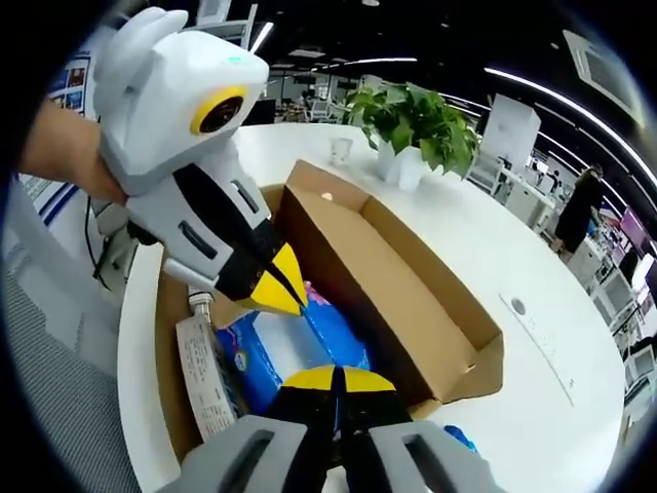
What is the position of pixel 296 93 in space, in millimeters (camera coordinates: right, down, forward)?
(-1176, -4882, 4703)

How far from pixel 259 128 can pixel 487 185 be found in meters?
2.86

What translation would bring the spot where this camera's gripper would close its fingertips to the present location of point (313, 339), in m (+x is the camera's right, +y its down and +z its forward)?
(-0.027, -0.006, 0.009)

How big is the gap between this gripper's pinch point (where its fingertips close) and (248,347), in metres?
0.07

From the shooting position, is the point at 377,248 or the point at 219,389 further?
the point at 377,248

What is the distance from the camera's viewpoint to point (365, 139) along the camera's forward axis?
1.10m

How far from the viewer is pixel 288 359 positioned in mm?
131

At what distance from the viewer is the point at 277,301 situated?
0.13 meters

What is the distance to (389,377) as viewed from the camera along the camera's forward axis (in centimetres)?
13.6

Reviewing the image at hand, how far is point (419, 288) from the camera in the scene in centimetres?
25.1

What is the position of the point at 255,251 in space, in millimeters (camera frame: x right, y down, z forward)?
(-50, -8, 125)

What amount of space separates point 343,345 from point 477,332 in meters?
0.18

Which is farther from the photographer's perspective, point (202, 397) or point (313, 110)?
point (313, 110)

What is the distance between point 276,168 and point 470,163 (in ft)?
1.70

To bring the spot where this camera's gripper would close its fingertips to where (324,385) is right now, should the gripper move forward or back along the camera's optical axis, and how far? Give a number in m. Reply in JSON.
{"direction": "back", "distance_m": 0.043}

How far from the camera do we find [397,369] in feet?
0.42

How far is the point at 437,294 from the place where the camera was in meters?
0.26

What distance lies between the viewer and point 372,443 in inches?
1.82

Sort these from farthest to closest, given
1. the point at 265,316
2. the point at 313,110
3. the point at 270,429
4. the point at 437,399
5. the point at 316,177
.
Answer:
the point at 313,110, the point at 316,177, the point at 265,316, the point at 437,399, the point at 270,429

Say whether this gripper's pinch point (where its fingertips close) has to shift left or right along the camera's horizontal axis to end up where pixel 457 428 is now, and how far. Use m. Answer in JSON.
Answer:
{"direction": "right", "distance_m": 0.092}

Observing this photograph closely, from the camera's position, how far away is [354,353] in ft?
0.45

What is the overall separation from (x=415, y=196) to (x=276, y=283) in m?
0.52

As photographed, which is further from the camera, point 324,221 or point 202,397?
point 324,221

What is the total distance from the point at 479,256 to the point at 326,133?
107.7cm

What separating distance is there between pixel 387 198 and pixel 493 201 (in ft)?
1.97

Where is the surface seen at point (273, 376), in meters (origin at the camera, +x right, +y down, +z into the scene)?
(-0.041, 0.072, 0.123)

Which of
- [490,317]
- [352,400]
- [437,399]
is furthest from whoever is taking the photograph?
[490,317]
